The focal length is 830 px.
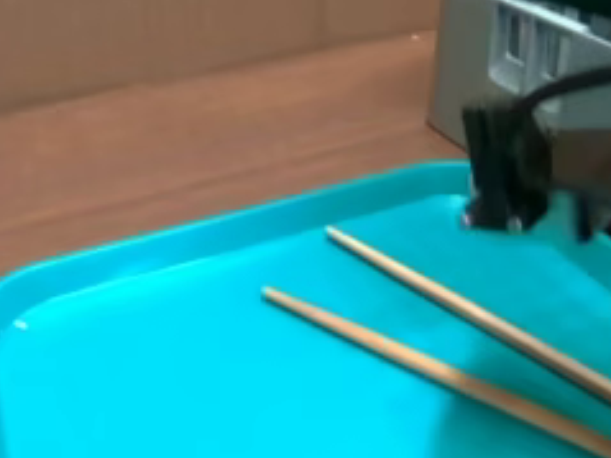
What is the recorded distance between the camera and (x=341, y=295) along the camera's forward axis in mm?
400

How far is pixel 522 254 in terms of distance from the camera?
42.2 centimetres

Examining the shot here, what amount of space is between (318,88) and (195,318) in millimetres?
269

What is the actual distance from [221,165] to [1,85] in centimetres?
18.7

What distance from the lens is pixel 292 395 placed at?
0.35 meters

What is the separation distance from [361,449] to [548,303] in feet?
0.40

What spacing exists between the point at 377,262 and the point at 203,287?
8.6 centimetres

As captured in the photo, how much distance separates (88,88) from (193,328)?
29.1 centimetres

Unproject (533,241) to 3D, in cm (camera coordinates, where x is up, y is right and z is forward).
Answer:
(-0.6, 11.7, 43.0)

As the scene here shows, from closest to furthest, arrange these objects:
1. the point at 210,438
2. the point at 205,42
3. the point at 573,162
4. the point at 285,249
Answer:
the point at 573,162, the point at 210,438, the point at 285,249, the point at 205,42

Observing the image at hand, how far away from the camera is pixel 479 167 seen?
0.28 metres

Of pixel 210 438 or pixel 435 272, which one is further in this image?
pixel 435 272

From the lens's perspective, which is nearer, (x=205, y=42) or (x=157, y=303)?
(x=157, y=303)

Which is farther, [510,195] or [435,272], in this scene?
[435,272]

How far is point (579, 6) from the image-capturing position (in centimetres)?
21.7

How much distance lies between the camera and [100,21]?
0.59 meters

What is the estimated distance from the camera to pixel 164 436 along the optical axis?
0.33 m

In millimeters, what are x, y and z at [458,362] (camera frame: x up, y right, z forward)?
(-56, 66, 361)

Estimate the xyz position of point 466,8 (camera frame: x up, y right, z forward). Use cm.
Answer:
(13.2, 9.6, 48.8)

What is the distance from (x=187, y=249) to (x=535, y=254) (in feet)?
0.58

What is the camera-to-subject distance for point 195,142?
21.37 inches

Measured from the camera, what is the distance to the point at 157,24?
60.5 centimetres

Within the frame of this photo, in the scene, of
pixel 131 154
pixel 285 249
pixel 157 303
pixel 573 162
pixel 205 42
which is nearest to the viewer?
pixel 573 162
